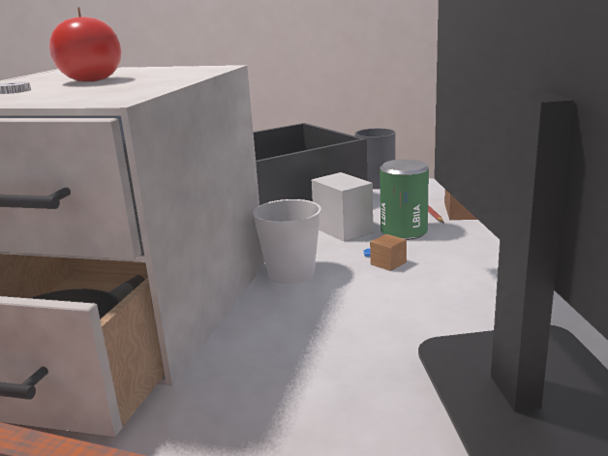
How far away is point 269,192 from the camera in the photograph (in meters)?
0.98

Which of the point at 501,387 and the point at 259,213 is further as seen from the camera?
the point at 259,213

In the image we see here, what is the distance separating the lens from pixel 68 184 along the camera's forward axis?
54.8cm

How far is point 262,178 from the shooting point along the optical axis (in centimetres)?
96.6

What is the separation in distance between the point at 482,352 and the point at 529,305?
0.14 meters

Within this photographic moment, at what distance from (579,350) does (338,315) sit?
0.27 m

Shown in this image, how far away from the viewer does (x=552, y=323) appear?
0.68 m

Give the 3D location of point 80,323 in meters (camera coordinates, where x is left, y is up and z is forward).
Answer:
(0.180, -0.077, 0.501)

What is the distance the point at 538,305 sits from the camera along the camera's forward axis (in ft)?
1.62

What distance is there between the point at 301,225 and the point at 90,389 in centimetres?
34.1

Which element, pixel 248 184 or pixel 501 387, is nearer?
pixel 501 387

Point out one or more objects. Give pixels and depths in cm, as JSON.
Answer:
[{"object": "cube", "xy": [388, 252], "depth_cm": 82.7}, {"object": "monitor", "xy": [580, 201], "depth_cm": 44.1}, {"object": "can", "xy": [404, 198], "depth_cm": 90.8}, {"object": "box", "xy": [344, 205], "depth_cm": 92.4}]

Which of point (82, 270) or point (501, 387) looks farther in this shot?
point (82, 270)

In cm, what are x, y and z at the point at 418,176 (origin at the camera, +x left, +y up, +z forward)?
(-16.9, 7.6, 89.9)

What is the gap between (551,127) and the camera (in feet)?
1.45

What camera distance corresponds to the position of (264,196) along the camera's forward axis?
38.46 inches

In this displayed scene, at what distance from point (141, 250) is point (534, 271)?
0.35 metres

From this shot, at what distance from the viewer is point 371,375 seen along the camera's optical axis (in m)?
0.61
